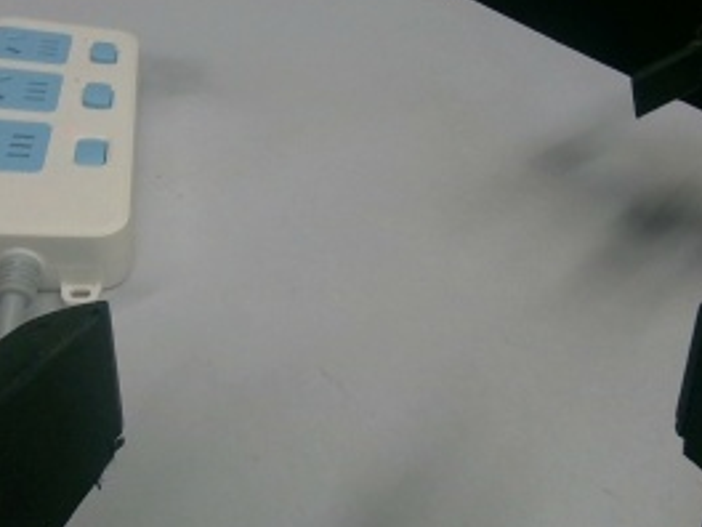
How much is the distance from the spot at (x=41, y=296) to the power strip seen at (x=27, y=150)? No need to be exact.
6 centimeters
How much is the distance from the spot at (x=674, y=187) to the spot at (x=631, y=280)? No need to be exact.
14 centimeters
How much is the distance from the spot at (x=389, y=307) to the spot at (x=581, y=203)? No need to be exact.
17 centimeters
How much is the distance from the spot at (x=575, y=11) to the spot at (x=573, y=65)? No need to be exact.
13 centimeters
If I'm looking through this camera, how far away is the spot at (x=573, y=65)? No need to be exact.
53 centimeters
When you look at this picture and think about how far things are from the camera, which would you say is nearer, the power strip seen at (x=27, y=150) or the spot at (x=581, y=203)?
the power strip seen at (x=27, y=150)
